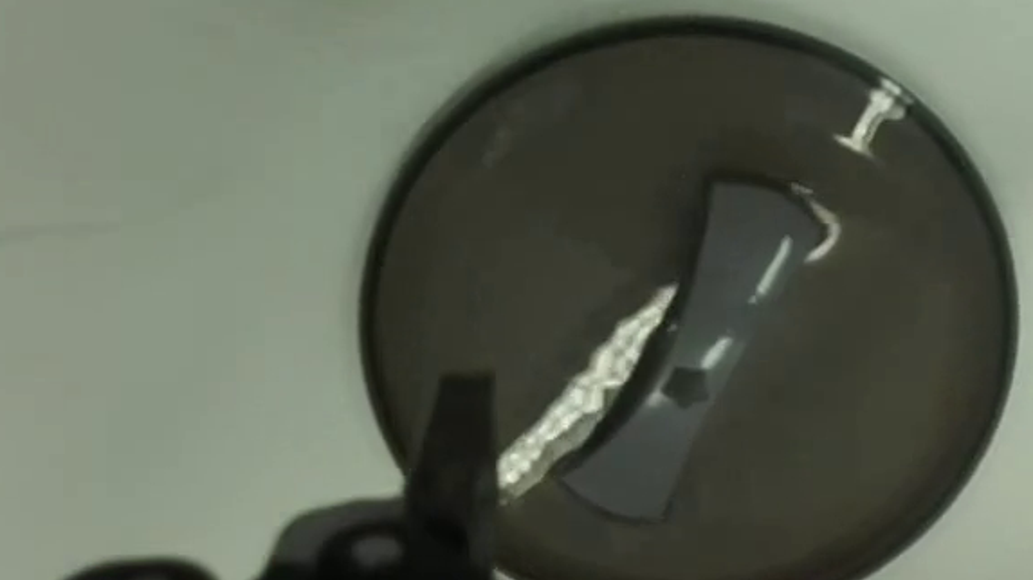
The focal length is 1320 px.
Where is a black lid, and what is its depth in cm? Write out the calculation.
Location: (691, 240)
Edges: (363, 318), (1015, 318)
Apparent size = 1015 - 363 = 652 px
Physical size: about 11.5 cm
Distance from the camera = focal length * physical size / apparent size = 1320 * 11.5 / 652 = 23.3 cm
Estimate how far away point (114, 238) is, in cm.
23.4
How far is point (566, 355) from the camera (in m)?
0.234
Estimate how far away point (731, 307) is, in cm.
22.7
